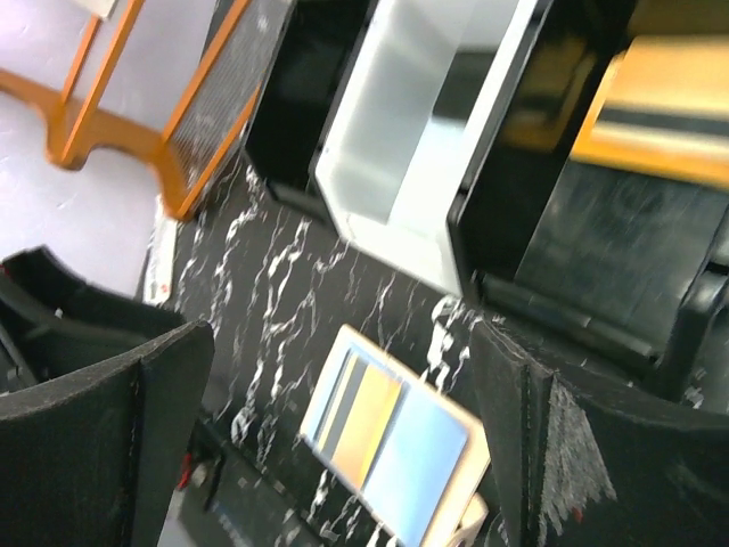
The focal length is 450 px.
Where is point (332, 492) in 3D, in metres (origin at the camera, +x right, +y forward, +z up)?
(-0.027, 0.361, -0.174)

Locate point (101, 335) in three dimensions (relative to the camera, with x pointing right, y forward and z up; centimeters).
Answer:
(-15.4, 25.9, -3.4)

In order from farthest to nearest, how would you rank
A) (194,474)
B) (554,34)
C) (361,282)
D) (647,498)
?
(194,474) → (361,282) → (554,34) → (647,498)

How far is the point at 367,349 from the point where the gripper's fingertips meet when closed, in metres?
0.208

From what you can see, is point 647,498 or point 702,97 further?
point 702,97

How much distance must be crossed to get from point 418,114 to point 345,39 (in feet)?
0.421

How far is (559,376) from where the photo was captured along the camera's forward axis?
0.092m

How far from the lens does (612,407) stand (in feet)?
0.237

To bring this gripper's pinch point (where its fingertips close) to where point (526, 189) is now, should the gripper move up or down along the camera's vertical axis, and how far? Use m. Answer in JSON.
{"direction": "up", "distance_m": 0.066}

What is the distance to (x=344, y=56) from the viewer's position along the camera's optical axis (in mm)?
409

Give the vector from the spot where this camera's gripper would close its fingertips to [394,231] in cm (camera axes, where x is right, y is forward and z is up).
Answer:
(2.7, 14.6, 4.7)

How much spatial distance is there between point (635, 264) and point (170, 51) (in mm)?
676

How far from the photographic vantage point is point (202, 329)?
0.134m

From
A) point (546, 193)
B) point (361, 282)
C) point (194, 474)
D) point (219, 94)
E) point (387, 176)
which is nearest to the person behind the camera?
point (546, 193)

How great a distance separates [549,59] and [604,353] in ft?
0.483

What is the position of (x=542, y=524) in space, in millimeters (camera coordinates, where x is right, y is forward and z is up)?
(37, 92, -51)

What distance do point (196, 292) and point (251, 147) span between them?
251 mm

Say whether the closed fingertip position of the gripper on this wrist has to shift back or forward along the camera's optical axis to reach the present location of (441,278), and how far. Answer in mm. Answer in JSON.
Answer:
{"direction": "forward", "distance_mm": 129}

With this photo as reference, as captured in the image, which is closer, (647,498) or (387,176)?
(647,498)

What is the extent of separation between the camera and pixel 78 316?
0.341m

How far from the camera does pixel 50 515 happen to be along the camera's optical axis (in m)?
0.068

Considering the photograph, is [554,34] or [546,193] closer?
[554,34]

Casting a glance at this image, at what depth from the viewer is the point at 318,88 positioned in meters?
0.410

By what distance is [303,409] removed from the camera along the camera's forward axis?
1.310 ft

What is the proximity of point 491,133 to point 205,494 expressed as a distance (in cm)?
46.7

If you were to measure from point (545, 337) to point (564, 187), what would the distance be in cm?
9.0

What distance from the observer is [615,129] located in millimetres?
243
